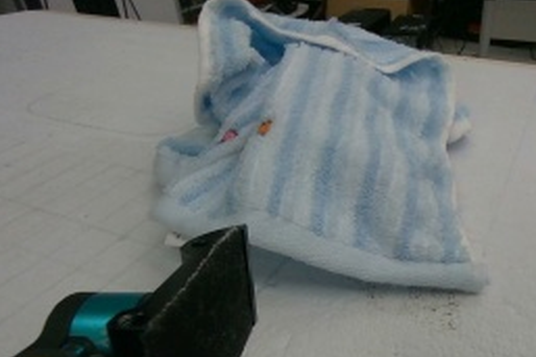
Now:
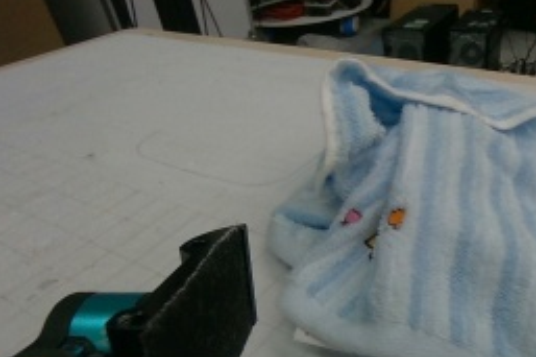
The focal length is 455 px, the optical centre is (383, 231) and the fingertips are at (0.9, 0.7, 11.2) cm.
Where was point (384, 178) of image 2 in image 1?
[260, 100]
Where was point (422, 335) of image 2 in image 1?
[280, 220]
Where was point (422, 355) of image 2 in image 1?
[279, 239]
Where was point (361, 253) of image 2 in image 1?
[235, 165]
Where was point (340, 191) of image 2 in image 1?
[220, 114]
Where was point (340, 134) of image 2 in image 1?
[214, 55]
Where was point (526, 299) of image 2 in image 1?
[386, 197]
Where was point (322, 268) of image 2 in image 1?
[197, 181]
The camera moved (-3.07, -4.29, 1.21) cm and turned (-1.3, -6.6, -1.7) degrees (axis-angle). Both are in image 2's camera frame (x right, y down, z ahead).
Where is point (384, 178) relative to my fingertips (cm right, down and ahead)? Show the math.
Same point in image 1: (260, 100)
Lens distortion: small
Without the rotation = (260, 100) rotated by (1.3, 6.6, 1.7) degrees = (318, 89)
Shift in y = 89 - 178 = -89 px
Pixels from centre = 89 - 231 = -142 px
Depth = (focal length * move down - pixels from centre * move ahead) / shift = (455 * (-4.29) - (-142) * 1.21) / (-89) = (-1951.95 - (-171.82)) / (-89) = -1780.13 / (-89) = 20.0 cm
Right of the camera = (x - centre x) * depth / focal length = (384 - 383) * 20.0 / 455 = 0.0 cm
Down from the camera = (y - centre y) * depth / focal length = (178 - 231) * 20.0 / 455 = -2.3 cm
From the fingertips = (right, down, depth) - fingertips = (0.0, -2.3, 20.0) - (0.9, 0.7, 11.2) = (-0.9, -3.0, 8.8) cm
Between the fingers? no
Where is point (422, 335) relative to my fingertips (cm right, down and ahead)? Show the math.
Same point in image 1: (280, 220)
Lens distortion: small
Without the rotation = (280, 220) rotated by (1.3, 6.6, 1.7) degrees = (334, 208)
Shift in y = 208 - 335 = -127 px
Pixels from centre = 208 - 231 = -23 px
Depth = (focal length * move down - pixels from centre * move ahead) / shift = (455 * (-4.29) - (-23) * 1.21) / (-127) = (-1951.95 - (-27.83)) / (-127) = -1924.12 / (-127) = 15.2 cm
Right of the camera = (x - centre x) * depth / focal length = (422 - 383) * 15.2 / 455 = 1.3 cm
Down from the camera = (y - centre y) * depth / focal length = (335 - 231) * 15.2 / 455 = 3.5 cm
From the fingertips = (right, down, depth) - fingertips = (1.3, 3.5, 15.2) - (0.9, 0.7, 11.2) = (0.4, 2.8, 4.0) cm
Between the fingers? no
